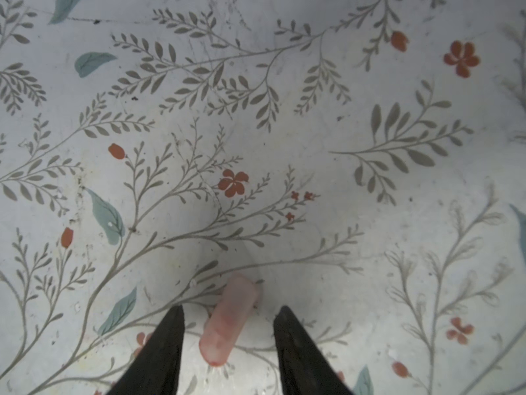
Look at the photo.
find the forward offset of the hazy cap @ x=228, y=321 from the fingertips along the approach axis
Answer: 1.0 centimetres
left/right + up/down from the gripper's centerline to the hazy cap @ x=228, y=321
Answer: right: 0.0 centimetres, down: 1.6 centimetres
